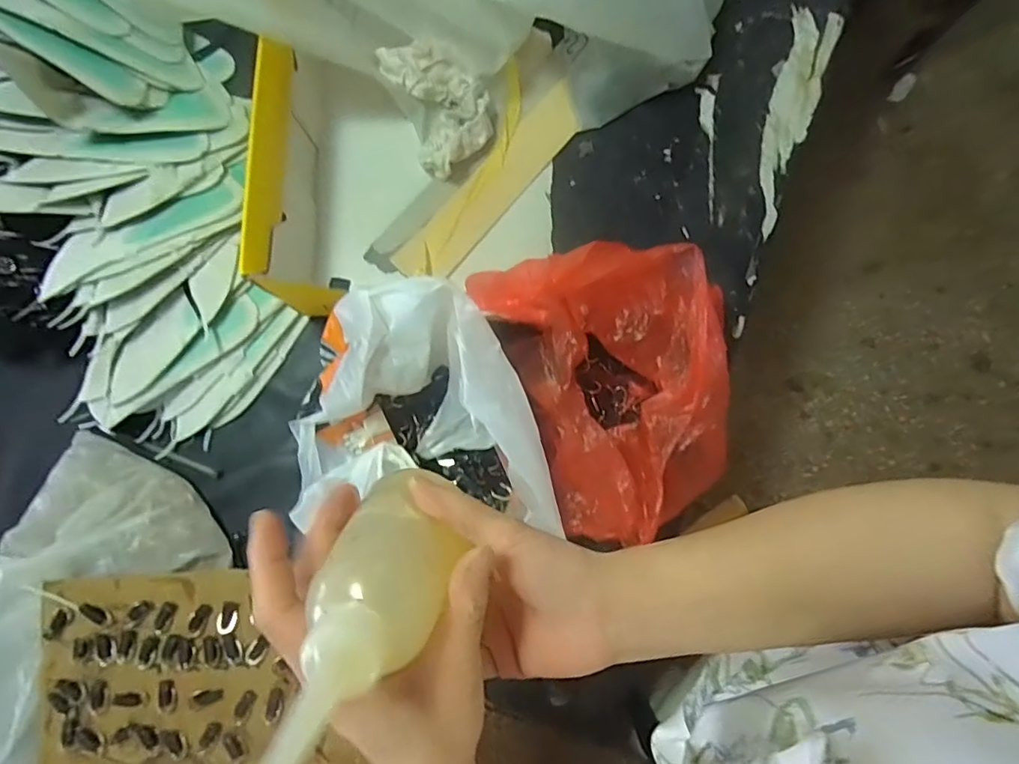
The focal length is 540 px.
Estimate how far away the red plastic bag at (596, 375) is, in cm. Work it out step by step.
Edges: (598, 240), (596, 542)
Actual size: about 24.5 cm
Size in pixels = sqrt((598 - 596)^2 + (542 - 240)^2) = 302 px
Distance from the camera = focal length * actual size / size in pixels = 540 * 24.5 / 302 = 43.8 cm
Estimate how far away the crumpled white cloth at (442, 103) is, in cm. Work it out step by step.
Edges: (384, 47), (444, 181)
Actual size: about 14.1 cm
Size in pixels = sqrt((444 - 384)^2 + (181 - 47)^2) = 147 px
Distance from the camera = focal length * actual size / size in pixels = 540 * 14.1 / 147 = 51.8 cm
